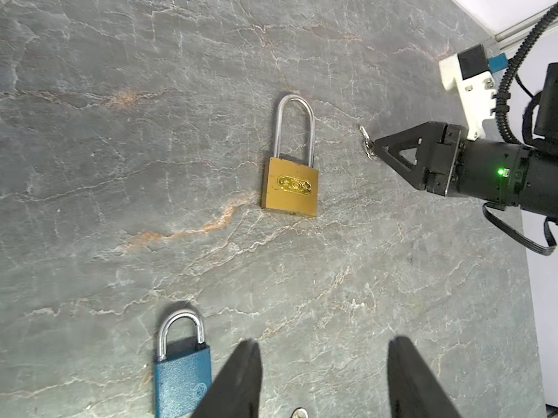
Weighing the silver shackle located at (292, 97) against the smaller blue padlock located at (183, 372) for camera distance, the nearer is the smaller blue padlock.
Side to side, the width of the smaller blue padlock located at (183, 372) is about 4 centimeters.
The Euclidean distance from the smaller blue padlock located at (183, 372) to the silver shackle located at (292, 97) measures 24 centimeters.
